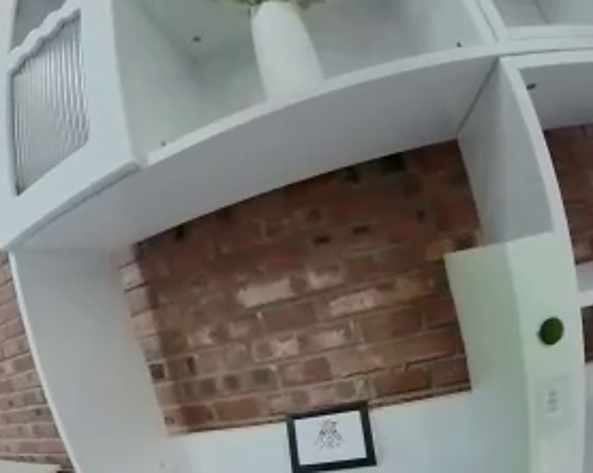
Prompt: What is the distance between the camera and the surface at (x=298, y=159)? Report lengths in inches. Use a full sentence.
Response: In this image, the depth of the surface at (x=298, y=159) is roughly 19.5 inches.

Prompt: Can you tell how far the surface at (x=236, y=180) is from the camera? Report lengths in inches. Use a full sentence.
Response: From the viewpoint of this photo, the surface at (x=236, y=180) is 20.3 inches away.

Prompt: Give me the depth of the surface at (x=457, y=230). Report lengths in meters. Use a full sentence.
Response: The surface at (x=457, y=230) has a depth from the camera of 0.590 meters.

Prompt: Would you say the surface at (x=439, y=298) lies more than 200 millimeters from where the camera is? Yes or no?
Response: Yes

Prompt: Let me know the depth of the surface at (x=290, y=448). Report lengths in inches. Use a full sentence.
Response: From the lens, the surface at (x=290, y=448) is about 19.8 inches away.

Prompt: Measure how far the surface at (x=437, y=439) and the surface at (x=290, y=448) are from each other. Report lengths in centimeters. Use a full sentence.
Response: A straight line from the surface at (x=437, y=439) to the surface at (x=290, y=448) would be 27.0 centimeters long.

